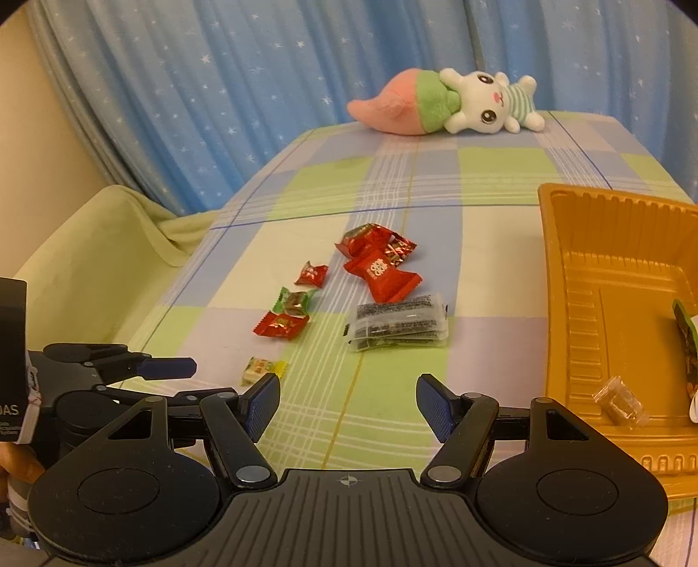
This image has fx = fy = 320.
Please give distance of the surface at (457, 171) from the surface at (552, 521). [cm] Best guess: 47.3 centimeters.
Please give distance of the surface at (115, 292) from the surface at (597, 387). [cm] Best guess: 138.6 centimeters.
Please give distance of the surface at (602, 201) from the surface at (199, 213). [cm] Best guess: 120.1 centimeters.
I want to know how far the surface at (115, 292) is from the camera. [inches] Somewhere near 41.0 inches.
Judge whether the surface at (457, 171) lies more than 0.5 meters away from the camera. Nope.
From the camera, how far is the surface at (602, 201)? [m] About 0.229 meters.
